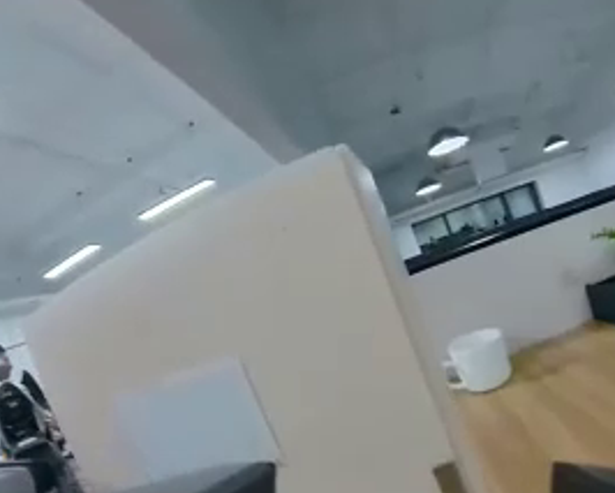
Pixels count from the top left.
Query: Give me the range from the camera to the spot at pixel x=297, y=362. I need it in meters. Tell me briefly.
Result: The spot at pixel x=297, y=362 sits 0.137 m from the camera.
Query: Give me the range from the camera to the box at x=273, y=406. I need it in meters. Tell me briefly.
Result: The box at x=273, y=406 sits 0.140 m from the camera.
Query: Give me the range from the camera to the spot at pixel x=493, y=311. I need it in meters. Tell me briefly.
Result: The spot at pixel x=493, y=311 sits 0.615 m from the camera.
